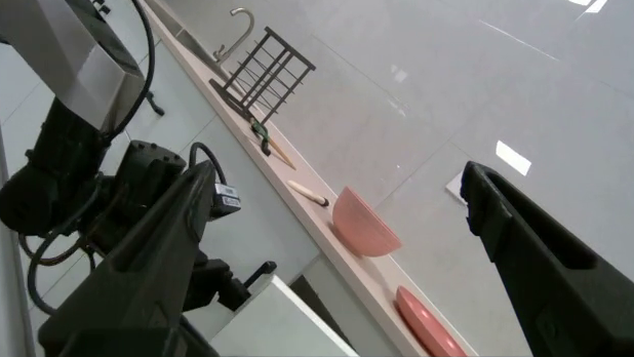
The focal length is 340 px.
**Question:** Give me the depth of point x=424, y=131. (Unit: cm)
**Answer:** 117.0

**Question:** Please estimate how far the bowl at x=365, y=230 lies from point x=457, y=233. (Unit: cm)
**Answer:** 58.1

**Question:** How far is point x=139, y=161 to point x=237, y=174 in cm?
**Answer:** 34.0

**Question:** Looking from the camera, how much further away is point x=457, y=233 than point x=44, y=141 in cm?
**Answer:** 69.2

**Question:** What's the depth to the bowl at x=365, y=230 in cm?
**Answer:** 55.8

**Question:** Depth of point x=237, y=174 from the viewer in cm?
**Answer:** 65.9

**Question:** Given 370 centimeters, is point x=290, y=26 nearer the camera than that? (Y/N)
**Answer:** Y

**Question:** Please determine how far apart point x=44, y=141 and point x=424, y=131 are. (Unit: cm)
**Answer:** 106.7

